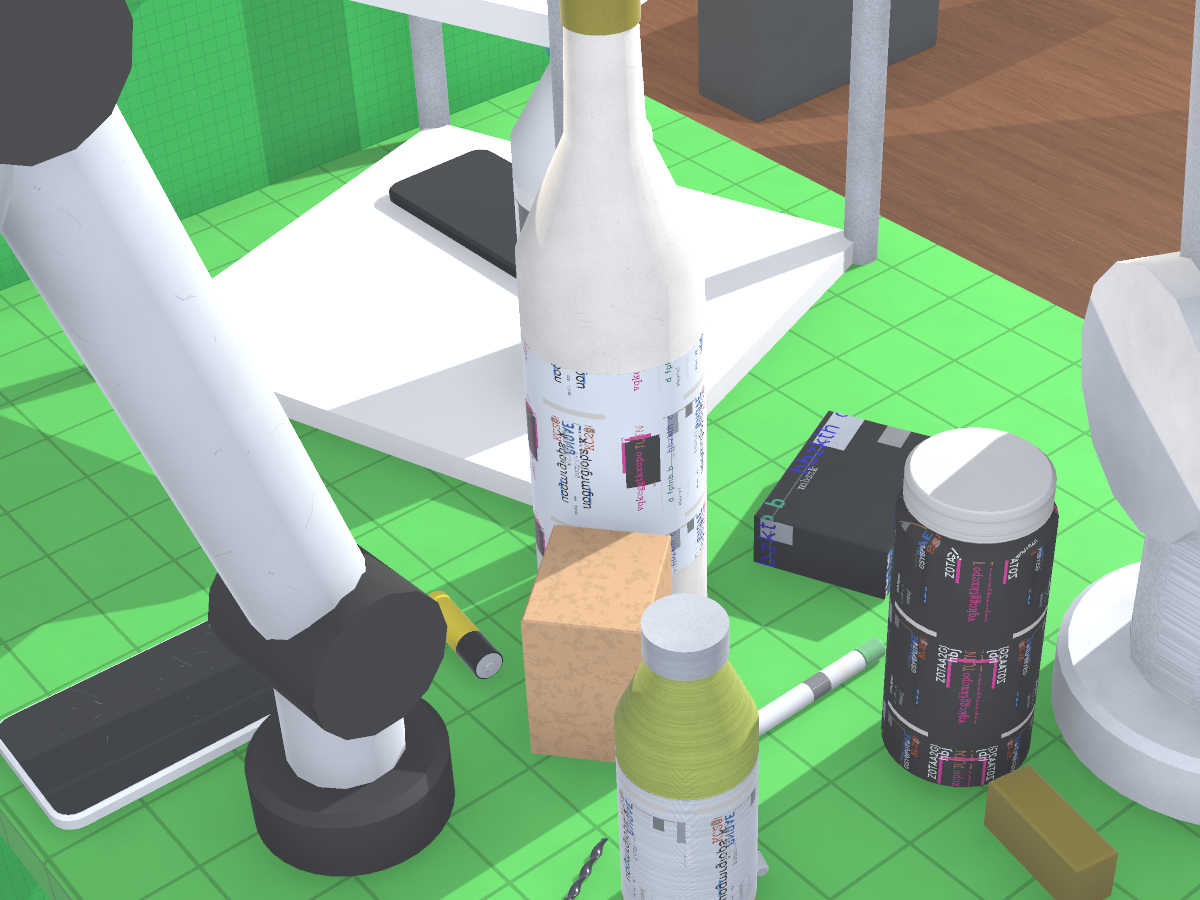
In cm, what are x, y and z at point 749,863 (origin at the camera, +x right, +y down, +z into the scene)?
(5.4, 15.0, 72.8)

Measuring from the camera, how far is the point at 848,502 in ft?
3.003

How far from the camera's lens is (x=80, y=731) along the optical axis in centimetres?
84.3

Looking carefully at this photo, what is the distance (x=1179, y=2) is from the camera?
291.0cm

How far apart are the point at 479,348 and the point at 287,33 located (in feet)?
0.883

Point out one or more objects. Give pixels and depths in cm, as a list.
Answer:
- box [838,505]: 91.4 cm
- jar [968,605]: 74.5 cm

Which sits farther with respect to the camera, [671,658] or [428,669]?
[428,669]

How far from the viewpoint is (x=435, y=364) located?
1045mm

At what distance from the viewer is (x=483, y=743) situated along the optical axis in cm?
84.0

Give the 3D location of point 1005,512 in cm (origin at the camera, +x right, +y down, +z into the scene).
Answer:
(14.7, 2.3, 72.4)

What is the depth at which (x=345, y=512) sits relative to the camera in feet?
3.182

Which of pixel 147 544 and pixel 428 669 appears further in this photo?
pixel 147 544

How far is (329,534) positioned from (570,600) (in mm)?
129

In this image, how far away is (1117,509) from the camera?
950 mm

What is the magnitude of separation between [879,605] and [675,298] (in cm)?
20.1

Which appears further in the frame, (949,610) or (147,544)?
(147,544)

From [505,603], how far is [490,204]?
0.329 meters

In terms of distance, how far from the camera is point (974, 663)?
762 millimetres
